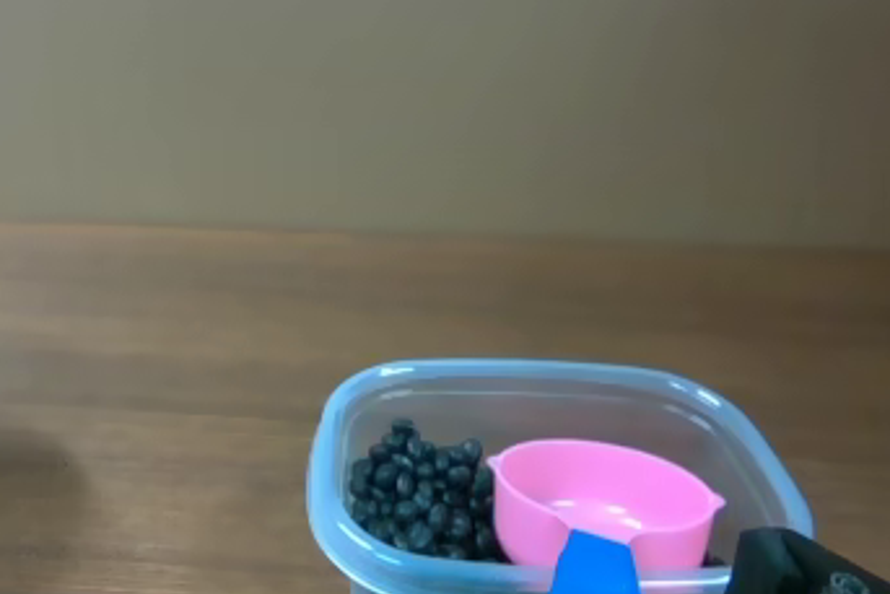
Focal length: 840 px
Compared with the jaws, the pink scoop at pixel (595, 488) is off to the right.
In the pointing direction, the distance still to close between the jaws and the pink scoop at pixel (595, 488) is 18.5 centimeters.
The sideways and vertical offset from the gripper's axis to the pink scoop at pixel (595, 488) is 9.6 centimeters to the right and 14.3 centimeters down.
